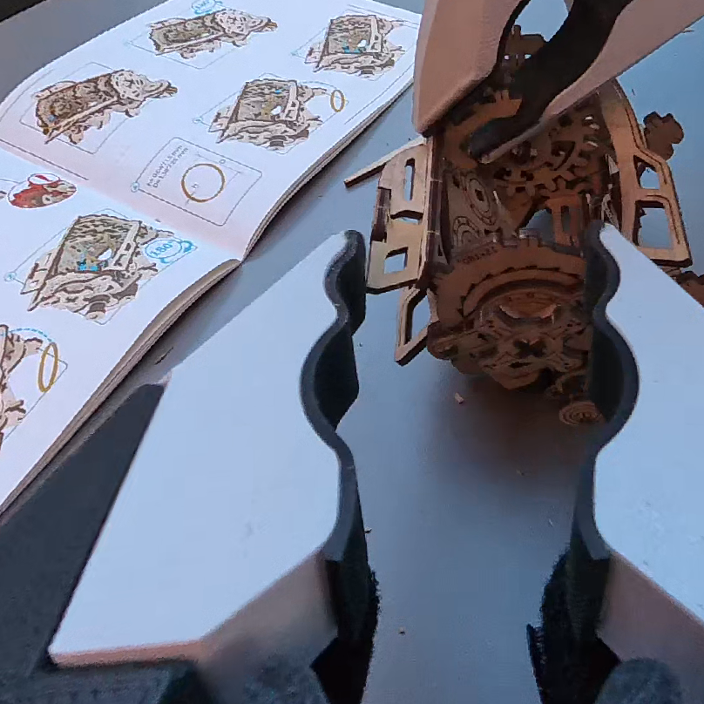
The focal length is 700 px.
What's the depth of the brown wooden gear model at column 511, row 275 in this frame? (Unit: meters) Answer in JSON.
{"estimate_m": 0.147}
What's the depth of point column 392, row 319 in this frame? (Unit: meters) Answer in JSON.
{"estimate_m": 0.226}
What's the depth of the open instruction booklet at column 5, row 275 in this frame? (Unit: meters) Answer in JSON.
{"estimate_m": 0.256}
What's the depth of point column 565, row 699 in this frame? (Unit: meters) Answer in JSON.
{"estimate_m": 0.160}
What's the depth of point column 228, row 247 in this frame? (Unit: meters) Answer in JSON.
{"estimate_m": 0.254}
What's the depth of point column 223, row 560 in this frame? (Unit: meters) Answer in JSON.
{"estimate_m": 0.076}
